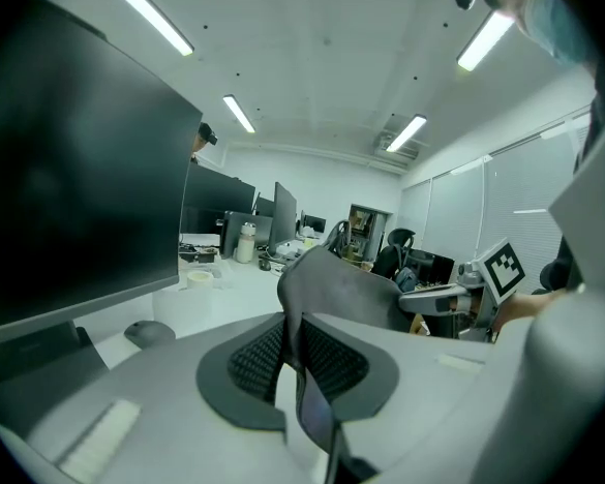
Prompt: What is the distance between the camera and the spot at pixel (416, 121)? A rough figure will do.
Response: approx. 171cm

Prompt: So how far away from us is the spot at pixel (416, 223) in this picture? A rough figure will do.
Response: approx. 282cm

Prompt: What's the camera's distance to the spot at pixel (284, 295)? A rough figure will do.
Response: approx. 11cm

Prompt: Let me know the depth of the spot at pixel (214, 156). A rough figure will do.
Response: approx. 362cm

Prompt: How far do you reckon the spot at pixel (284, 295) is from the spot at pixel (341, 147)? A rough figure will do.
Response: approx. 461cm

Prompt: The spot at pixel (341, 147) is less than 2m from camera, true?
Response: nope

